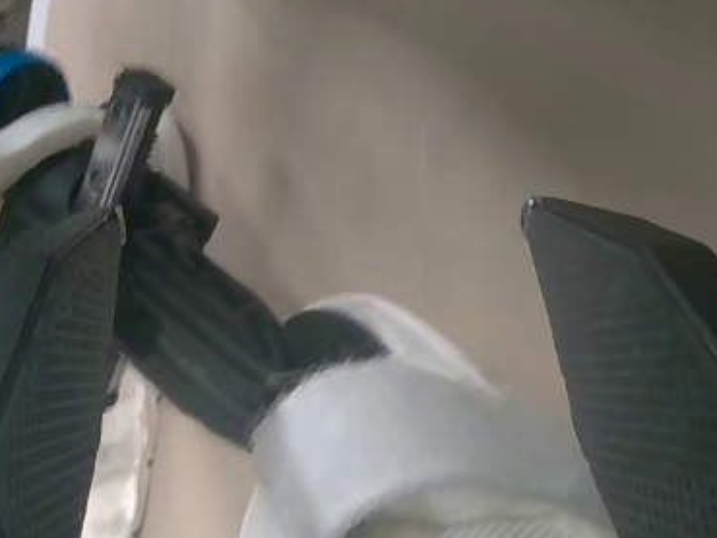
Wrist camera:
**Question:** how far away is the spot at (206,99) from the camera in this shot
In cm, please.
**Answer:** Estimated at 33.9 centimetres.

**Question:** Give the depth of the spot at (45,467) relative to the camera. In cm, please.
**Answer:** 6.9 centimetres.

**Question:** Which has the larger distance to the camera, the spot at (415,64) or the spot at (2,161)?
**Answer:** I think the spot at (415,64).

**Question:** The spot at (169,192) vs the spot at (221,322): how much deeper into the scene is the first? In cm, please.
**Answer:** 2.9 centimetres behind.

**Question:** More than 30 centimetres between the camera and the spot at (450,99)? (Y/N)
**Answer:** N

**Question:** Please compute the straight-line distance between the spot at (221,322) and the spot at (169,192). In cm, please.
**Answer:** Roughly 5.0 centimetres in a straight line.

